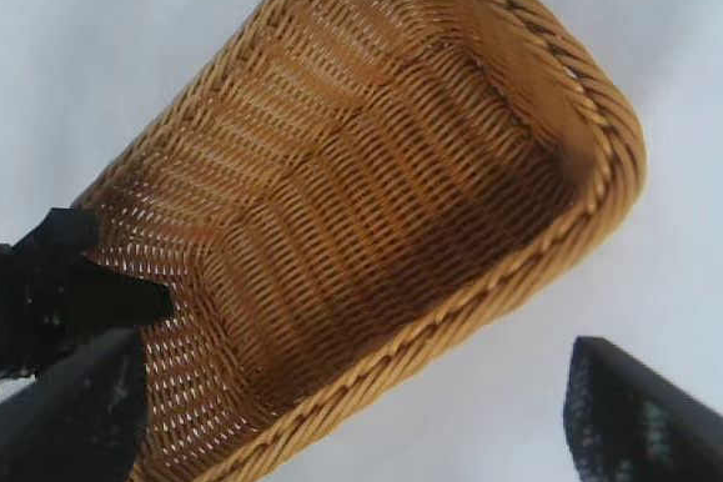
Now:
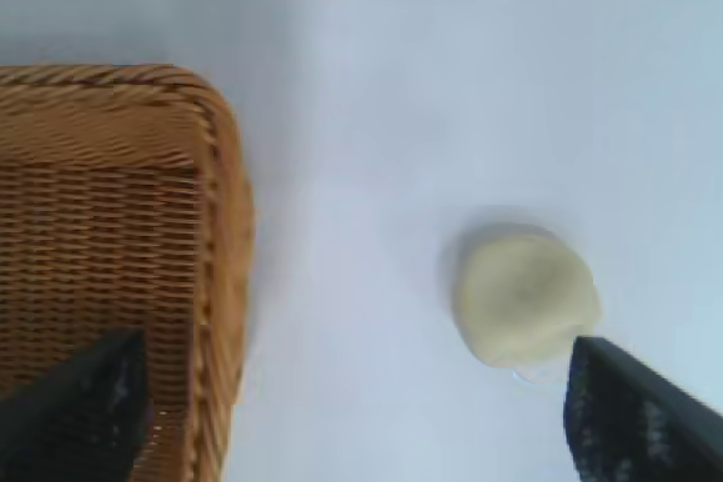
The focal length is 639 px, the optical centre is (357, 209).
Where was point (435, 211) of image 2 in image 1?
out of view
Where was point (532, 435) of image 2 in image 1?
out of view
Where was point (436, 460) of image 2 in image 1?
out of view
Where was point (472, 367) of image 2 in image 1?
out of view
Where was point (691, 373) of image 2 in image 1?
out of view
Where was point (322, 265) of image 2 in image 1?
out of view
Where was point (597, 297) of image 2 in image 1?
out of view
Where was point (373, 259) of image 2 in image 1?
out of view
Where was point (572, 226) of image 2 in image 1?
out of view
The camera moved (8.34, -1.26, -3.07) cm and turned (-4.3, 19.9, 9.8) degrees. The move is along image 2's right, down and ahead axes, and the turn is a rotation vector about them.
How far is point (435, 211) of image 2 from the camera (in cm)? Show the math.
Same point in image 1: out of view, so can't triangulate
Depth by eye ≈ 30.5 cm
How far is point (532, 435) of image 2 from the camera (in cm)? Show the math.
Same point in image 1: out of view, so can't triangulate
Depth by eye ≈ 28.8 cm
